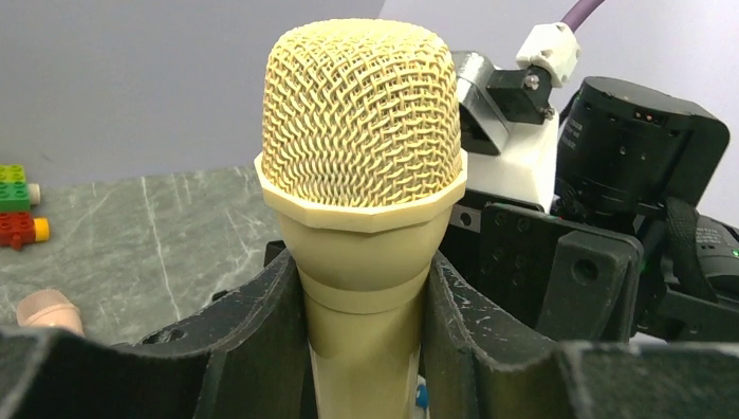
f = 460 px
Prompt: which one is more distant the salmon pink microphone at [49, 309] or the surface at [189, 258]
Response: surface at [189, 258]

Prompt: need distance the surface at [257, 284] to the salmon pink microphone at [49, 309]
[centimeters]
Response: 44.8

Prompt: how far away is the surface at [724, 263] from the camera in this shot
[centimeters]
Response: 21.9

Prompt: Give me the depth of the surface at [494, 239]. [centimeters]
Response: 18.5

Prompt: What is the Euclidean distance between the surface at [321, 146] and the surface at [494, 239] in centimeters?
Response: 11.3

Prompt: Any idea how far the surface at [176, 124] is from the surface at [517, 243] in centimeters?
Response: 64.1

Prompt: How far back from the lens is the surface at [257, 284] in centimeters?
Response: 10.8

